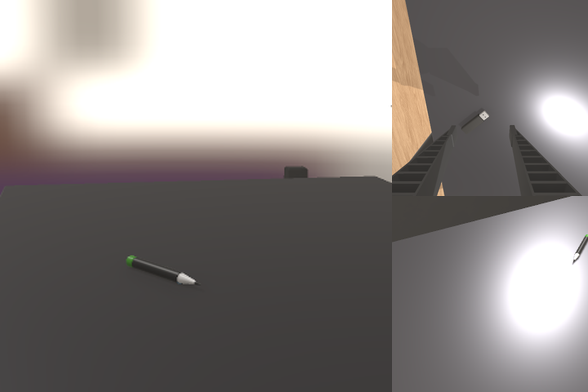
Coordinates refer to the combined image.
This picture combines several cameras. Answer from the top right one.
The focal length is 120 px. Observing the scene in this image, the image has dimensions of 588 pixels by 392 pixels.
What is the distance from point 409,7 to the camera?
153 mm

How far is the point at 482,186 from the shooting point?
0.26m

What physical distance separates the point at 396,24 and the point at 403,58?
262 mm

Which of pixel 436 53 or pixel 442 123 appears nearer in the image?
pixel 436 53

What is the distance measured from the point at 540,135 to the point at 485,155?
113mm

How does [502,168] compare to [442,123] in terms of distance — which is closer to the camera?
[442,123]

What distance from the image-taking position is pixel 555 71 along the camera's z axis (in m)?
0.18

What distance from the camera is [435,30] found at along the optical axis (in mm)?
161

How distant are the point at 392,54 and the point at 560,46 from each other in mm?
1322

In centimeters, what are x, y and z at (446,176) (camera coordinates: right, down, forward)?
(-9.3, 17.0, 25.5)

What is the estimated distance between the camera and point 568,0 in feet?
0.49

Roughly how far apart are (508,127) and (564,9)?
0.19 meters

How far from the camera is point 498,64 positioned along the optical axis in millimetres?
176

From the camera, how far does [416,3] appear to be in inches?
5.96

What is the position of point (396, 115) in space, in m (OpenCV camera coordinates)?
(-0.973, 0.183, 1.235)

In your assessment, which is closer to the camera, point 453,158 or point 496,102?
point 496,102

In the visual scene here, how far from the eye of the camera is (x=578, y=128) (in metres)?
0.21
